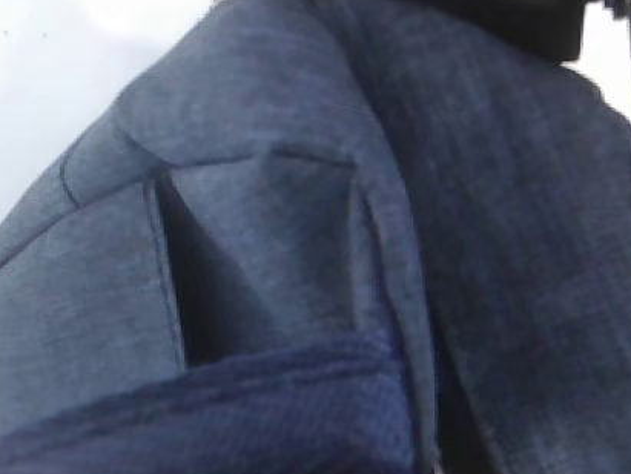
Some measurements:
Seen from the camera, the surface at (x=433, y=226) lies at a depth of 12.7 centimeters.
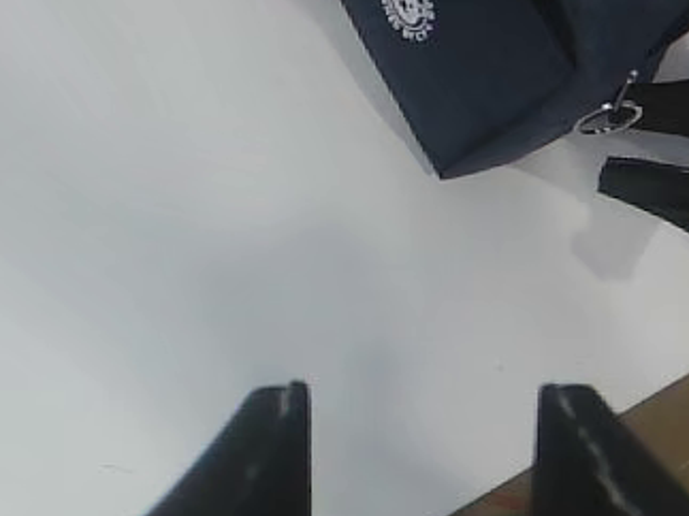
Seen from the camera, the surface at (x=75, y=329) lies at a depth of 43.8 centimeters.
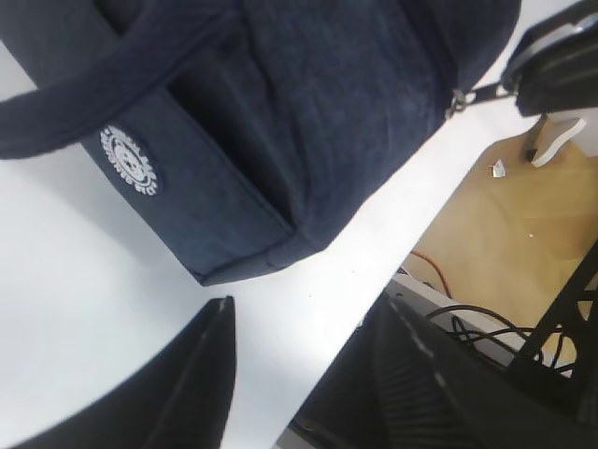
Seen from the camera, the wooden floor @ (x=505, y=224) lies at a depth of 134.8 centimeters.
